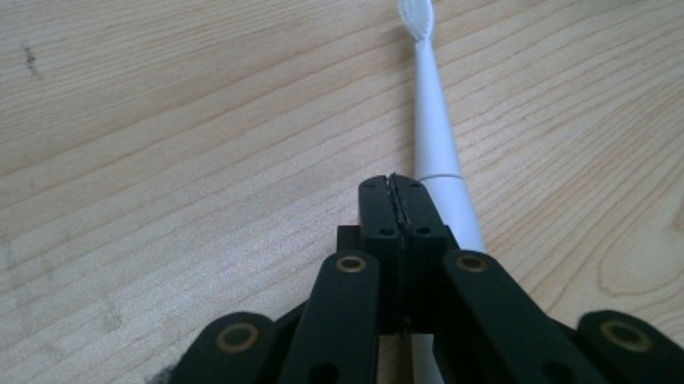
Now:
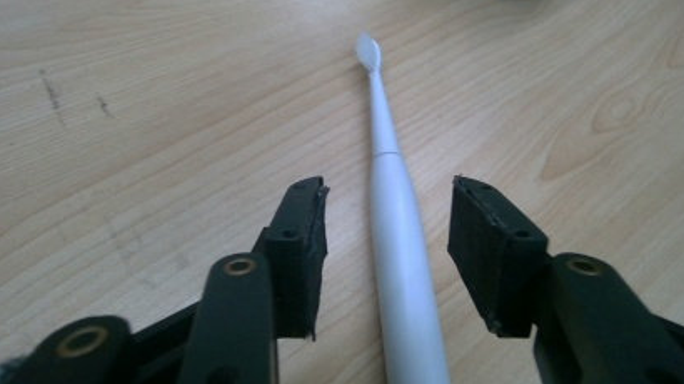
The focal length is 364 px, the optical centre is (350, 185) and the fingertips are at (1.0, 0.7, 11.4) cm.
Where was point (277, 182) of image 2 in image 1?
[273, 201]
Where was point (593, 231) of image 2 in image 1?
out of view
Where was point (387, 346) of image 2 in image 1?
out of view
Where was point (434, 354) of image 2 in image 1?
out of view
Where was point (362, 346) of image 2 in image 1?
out of view
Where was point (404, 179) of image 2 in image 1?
[471, 220]
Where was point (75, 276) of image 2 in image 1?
out of view
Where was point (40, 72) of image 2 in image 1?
out of view
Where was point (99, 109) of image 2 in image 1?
[23, 64]
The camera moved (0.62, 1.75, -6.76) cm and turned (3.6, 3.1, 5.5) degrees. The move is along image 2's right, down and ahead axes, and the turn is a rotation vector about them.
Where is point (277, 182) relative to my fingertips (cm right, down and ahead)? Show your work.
Match in image 1: (273, 201)
Lens distortion: small
Without the rotation = (273, 201) rotated by (-3.6, -3.1, -5.5) degrees = (255, 233)
Disparity in y = 233 - 182 = 51 px
Pixels from centre = 233 - 185 = 48 px
Depth = (focal length * move down - pixels from centre * move ahead) / disparity = (364 * 1.75 - 48 * (-6.76)) / 51 = (637 - (-324.48)) / 51 = 961.48 / 51 = 18.9 cm
Right of the camera = (x - centre x) * depth / focal length = (277 - 350) * 18.9 / 364 = -3.8 cm
Down from the camera = (y - centre y) * depth / focal length = (182 - 185) * 18.9 / 364 = -0.2 cm
Offset = (right, down, depth) - fingertips = (-3.8, -0.2, 18.9) - (1.0, 0.7, 11.4) = (-4.8, -0.9, 7.5) cm
Between the fingers? no
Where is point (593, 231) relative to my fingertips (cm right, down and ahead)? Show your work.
Match in image 1: out of view, so can't triangulate
Depth by eye ≈ 19.9 cm
Right of the camera = (x - centre x) * depth / focal length = (593 - 350) * 19.9 / 364 = 13.3 cm
Down from the camera = (y - centre y) * depth / focal length = (231 - 185) * 19.9 / 364 = 2.5 cm
Offset = (right, down, depth) - fingertips = (13.3, 2.5, 19.9) - (1.0, 0.7, 11.4) = (12.3, 1.8, 8.5) cm
Between the fingers? no
